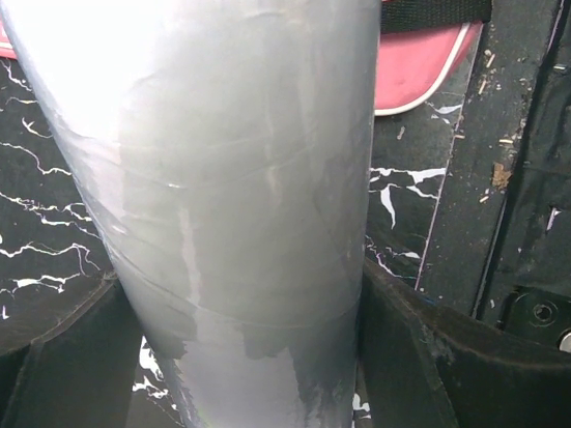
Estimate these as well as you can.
### Please verify whether the lens is less than 6 cm from the spot at pixel (369, 94). Answer yes or no.
no

### What distance is the spot at pixel (224, 224) from the camera at? (in cm) Roughly is fine.
8

### Tell me how far into the scene the spot at pixel (89, 309) sits, measured from the camera. (in cm) Roughly is fine.
9

### Can you tell how far the spot at pixel (206, 22) is from the camera? (in cm) Roughly is fine.
6

### Kindly provide the distance between the spot at pixel (224, 224) and the spot at pixel (369, 94). (in cm) Roughly is fine.
4

### Work out how far the spot at pixel (251, 158) is from the camera's viewpoint. (in cm) Roughly is fine.
7

### Need depth of the spot at pixel (570, 250) from the camera. (in cm) Roughly is fine.
24

### distance camera the spot at pixel (77, 125)
(in cm) Roughly is fine.
7

